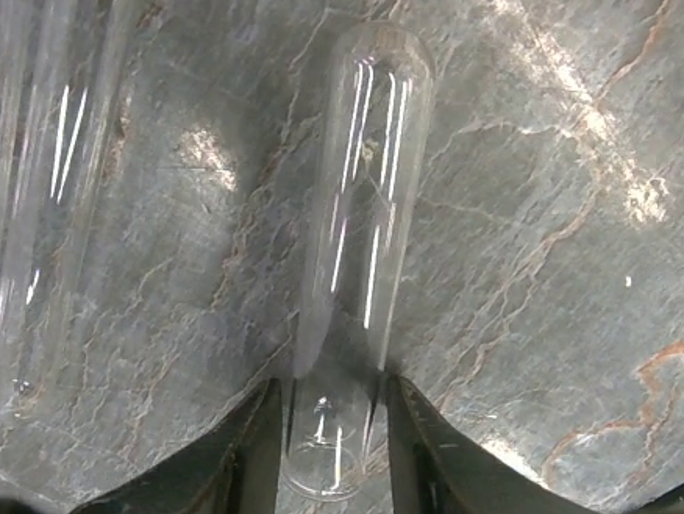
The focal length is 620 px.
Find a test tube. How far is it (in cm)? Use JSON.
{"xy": [378, 111], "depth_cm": 12.2}
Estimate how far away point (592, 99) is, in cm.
12.2
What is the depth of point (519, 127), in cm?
12.4
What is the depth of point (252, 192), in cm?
13.0
